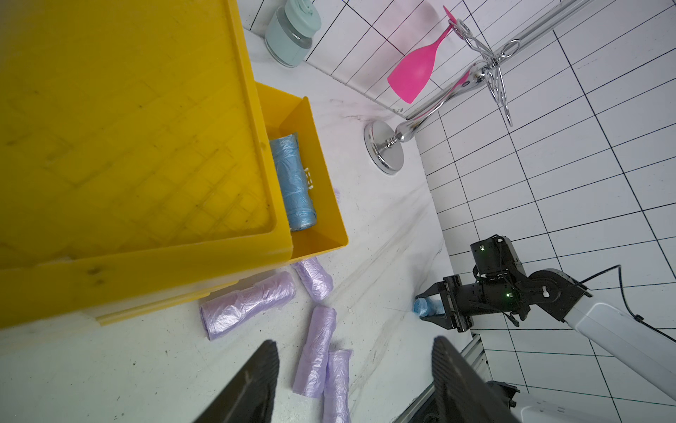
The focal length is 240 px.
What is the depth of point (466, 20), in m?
0.577
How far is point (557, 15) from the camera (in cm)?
59.9
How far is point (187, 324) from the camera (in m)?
0.260
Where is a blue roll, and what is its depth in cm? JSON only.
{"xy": [301, 215], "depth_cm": 27.9}
